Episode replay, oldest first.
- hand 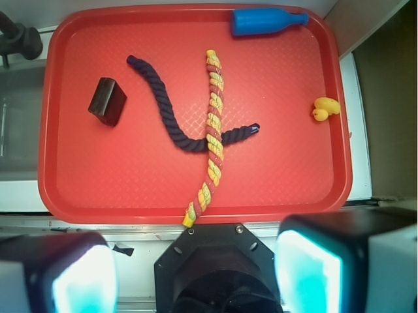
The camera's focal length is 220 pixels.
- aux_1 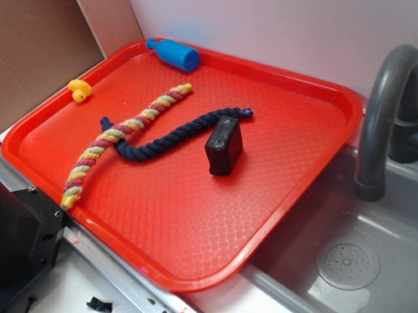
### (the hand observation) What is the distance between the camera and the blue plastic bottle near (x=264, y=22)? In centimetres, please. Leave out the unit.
28.8

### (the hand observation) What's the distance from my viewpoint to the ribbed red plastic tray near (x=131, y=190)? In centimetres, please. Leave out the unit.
27.9

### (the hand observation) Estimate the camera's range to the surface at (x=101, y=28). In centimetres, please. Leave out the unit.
29.7

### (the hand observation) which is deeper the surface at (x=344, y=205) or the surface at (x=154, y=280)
surface at (x=344, y=205)

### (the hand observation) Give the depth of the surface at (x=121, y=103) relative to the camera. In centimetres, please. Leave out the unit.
28.1

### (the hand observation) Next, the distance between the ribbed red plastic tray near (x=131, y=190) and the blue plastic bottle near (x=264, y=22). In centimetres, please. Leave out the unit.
29.2

